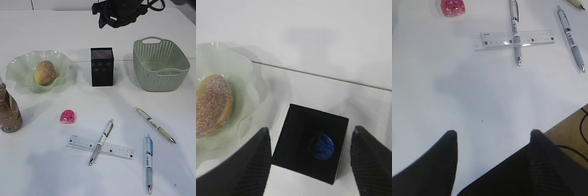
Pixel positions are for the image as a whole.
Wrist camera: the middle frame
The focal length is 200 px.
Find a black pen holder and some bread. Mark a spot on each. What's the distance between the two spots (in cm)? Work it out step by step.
Black pen holder: at (311, 142), depth: about 30.7 cm
Bread: at (205, 106), depth: about 30.7 cm
Offset in the image plane: about 17.1 cm
Depth offset = 30.7 - 30.7 = 0.0 cm
Distance = sqrt(offset in the image plane^2 + depth offset^2) = sqrt(17.1^2 + 0.0^2) = 17.1 cm
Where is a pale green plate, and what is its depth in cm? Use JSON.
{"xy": [250, 88], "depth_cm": 32.8}
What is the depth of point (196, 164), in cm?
29.9
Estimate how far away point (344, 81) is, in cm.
35.7
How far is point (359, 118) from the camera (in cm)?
33.0
